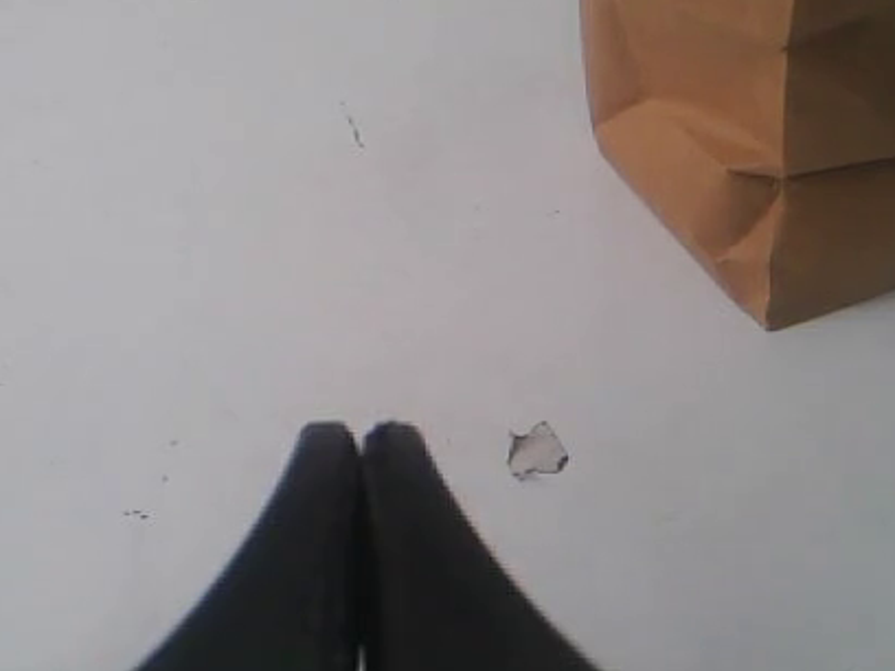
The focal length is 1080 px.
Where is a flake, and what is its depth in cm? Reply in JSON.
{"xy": [536, 450], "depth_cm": 38.4}
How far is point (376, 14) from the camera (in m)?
0.635
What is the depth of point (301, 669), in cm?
7.2
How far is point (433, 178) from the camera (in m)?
0.509
